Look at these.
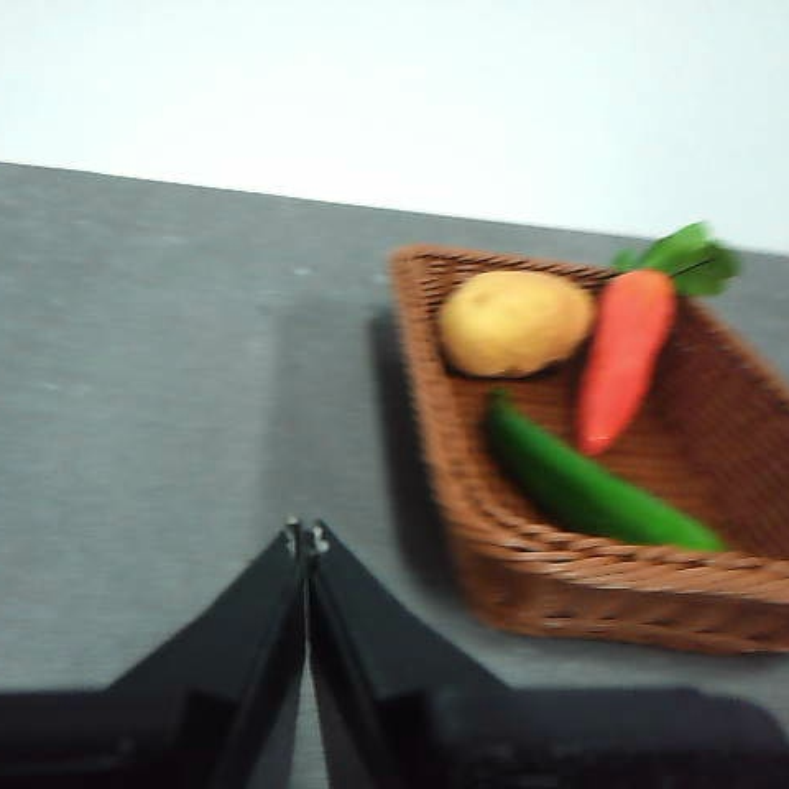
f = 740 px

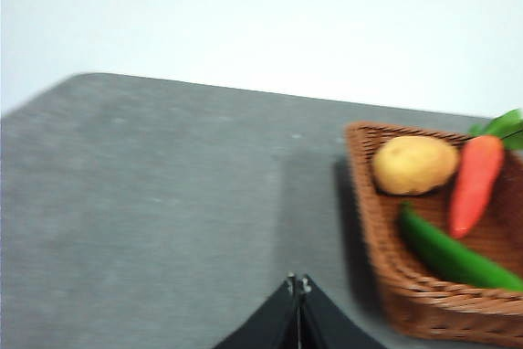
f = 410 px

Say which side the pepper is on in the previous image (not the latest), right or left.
right
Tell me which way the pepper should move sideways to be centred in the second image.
left
